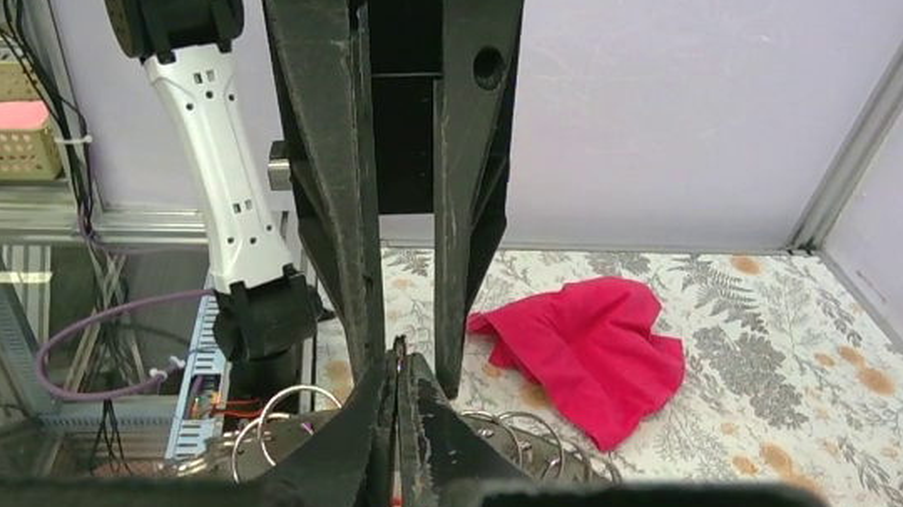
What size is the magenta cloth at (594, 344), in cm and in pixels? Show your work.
Physical size ≈ 17.1 cm
Opposite edges: (533, 296), (666, 401)
Size in pixels = √((666 - 533)² + (401 - 296)²) = 169 px
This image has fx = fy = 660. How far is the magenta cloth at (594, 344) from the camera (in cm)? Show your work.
Depth = focal length · physical size / size in pixels = 660 · 17.1 / 169 = 66.8 cm
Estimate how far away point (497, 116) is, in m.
0.161
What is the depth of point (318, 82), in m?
0.156
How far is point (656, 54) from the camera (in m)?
0.781
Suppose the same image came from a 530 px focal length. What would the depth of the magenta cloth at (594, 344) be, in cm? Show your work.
Depth = focal length · physical size / size in pixels = 530 · 17.1 / 169 = 53.6 cm
